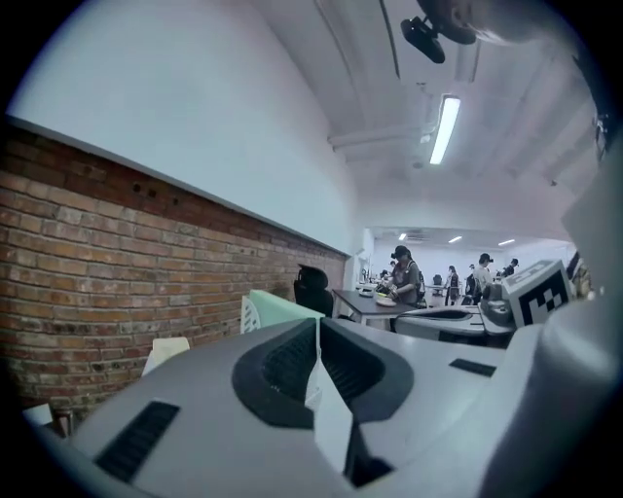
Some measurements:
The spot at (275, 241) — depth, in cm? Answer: 117 cm
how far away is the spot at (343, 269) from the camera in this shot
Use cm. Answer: 302 cm
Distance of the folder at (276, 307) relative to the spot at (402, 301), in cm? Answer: 214 cm
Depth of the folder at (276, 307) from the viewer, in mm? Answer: 320 mm
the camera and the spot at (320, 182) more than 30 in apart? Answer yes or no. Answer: yes
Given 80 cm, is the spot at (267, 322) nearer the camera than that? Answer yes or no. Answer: yes
